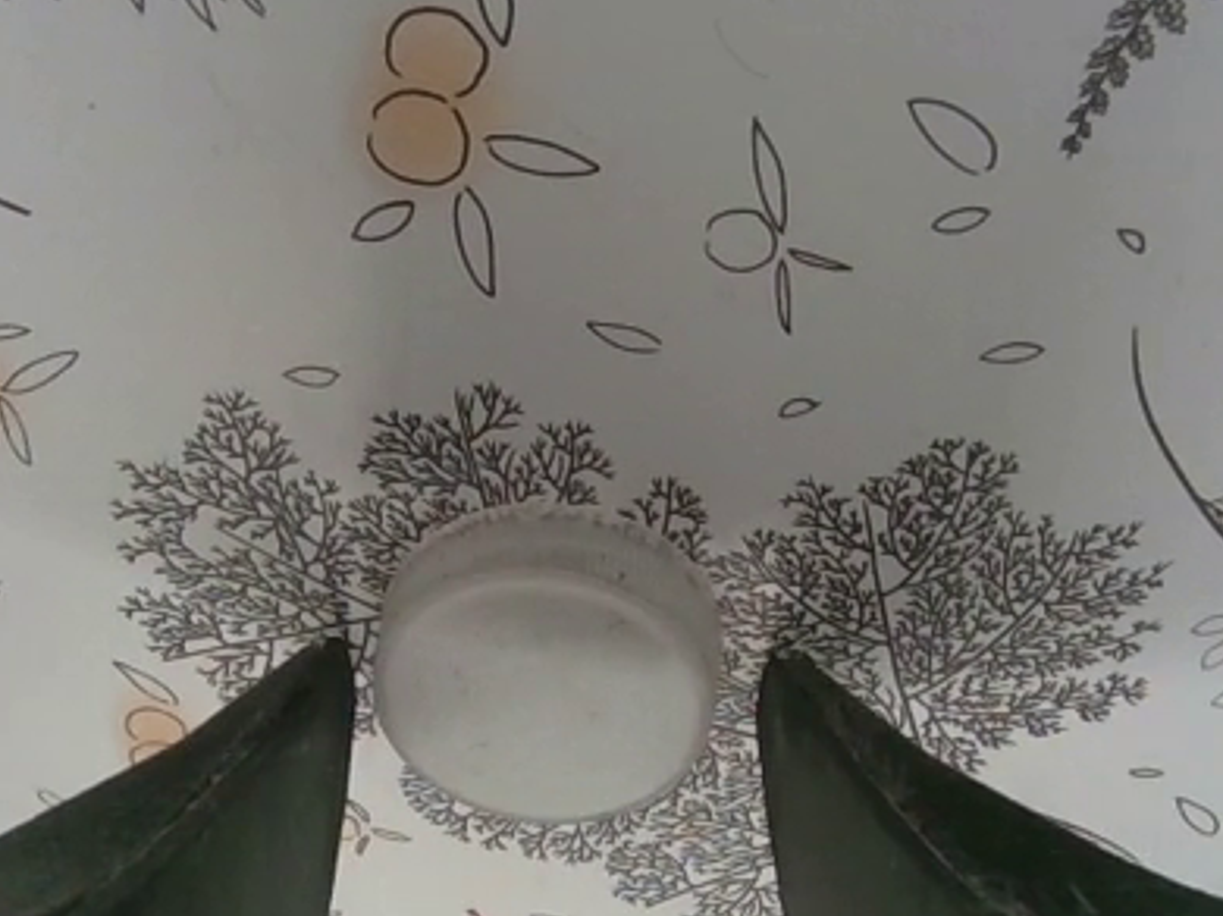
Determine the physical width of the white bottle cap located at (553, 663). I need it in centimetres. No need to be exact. Approximately 4 cm.
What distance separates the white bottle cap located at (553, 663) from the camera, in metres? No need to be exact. 0.14 m or so.
